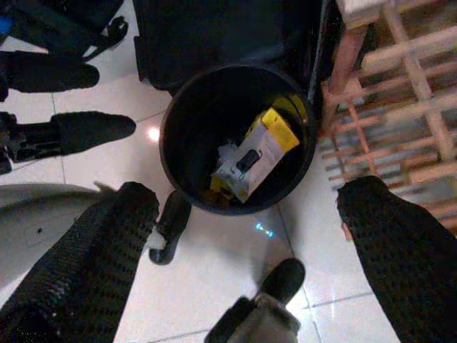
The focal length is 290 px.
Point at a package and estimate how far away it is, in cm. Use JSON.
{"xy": [270, 137], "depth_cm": 56.8}
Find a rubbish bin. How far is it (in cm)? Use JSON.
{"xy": [218, 103], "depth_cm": 55.6}
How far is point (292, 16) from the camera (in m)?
0.466
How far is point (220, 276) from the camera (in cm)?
65.8
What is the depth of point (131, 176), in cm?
75.7
